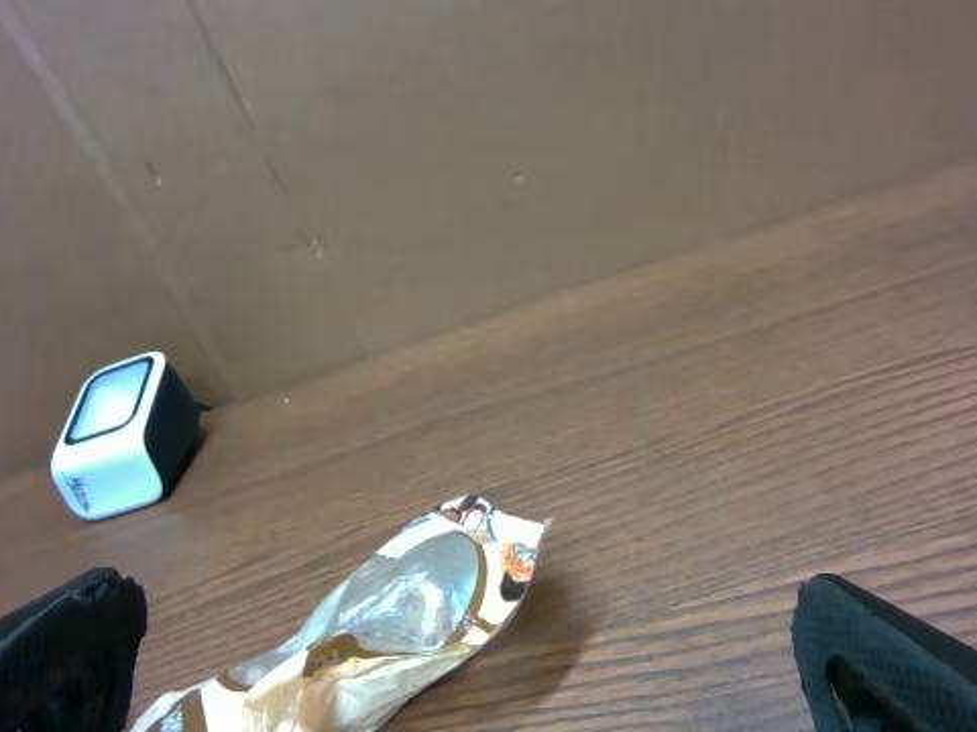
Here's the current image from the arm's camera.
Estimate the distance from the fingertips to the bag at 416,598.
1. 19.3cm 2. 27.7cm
1

